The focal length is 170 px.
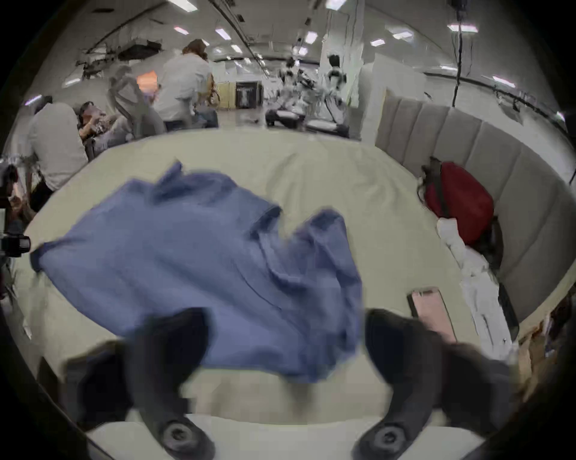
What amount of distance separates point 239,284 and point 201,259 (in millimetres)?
65

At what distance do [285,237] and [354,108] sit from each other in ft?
11.647

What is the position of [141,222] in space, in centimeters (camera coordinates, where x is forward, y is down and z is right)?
(24.1, -1.5, -27.2)

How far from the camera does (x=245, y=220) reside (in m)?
0.261

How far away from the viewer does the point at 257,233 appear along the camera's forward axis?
25.3 cm

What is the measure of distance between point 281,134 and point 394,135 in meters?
0.585

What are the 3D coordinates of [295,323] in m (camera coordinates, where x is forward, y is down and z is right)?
(0.169, 0.102, 0.008)

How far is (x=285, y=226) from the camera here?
28.6 centimetres

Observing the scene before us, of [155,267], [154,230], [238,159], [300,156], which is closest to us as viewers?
[155,267]

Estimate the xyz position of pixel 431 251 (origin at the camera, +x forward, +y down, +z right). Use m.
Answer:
(0.275, 0.044, 0.302)

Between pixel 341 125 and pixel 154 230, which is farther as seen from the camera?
pixel 341 125

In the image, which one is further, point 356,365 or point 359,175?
point 359,175

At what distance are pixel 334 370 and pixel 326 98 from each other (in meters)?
3.010

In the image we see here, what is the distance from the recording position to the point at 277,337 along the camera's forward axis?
15.7 cm

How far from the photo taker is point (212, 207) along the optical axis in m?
0.276

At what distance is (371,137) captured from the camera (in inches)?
95.31

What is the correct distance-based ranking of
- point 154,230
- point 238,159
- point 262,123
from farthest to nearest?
point 262,123 > point 238,159 > point 154,230

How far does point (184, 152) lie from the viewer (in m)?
0.519

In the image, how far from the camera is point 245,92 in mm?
4891

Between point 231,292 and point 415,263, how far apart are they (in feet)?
1.000

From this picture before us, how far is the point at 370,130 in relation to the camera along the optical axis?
7.660 ft

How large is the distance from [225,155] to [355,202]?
418 mm

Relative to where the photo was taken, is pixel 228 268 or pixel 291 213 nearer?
pixel 228 268
